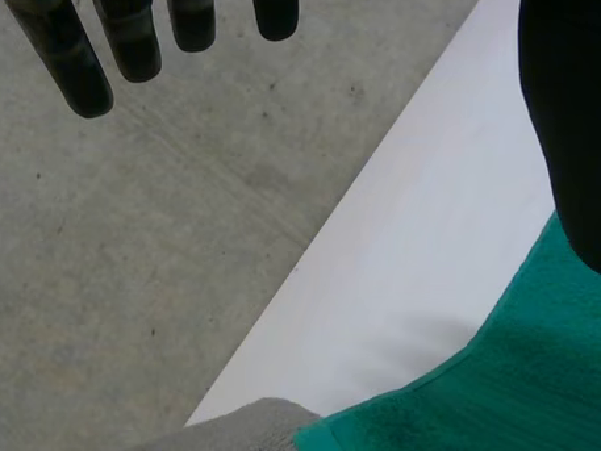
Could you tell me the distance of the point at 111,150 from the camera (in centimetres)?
61.9

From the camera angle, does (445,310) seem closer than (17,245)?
Yes

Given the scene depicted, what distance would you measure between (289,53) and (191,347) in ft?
1.345

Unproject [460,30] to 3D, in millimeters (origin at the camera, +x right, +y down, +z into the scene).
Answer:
(238, -290, 768)

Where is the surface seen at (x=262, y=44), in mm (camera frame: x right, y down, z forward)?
(-51, -242, 686)

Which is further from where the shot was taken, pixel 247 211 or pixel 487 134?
pixel 247 211

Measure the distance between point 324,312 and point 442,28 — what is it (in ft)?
1.669

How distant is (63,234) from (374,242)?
1.185 feet

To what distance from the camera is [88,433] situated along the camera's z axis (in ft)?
1.982

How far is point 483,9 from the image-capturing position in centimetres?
74.6

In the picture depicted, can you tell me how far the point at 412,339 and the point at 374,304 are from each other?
81 mm

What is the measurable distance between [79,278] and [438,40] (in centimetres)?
60.5

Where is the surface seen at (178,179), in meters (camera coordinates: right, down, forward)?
(-0.154, -0.058, 0.645)

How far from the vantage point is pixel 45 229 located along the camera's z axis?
0.593 m

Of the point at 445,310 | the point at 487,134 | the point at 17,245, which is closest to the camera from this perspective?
the point at 445,310

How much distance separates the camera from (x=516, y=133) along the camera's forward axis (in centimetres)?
42.0

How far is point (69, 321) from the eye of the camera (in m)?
0.599

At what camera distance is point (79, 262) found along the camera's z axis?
605 millimetres

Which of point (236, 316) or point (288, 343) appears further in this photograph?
point (236, 316)

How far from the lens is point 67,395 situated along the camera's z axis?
0.597 metres

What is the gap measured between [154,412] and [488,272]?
18.39 inches

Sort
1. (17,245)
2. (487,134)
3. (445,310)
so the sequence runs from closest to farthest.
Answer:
1. (445,310)
2. (487,134)
3. (17,245)

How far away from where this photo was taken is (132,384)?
2.040ft
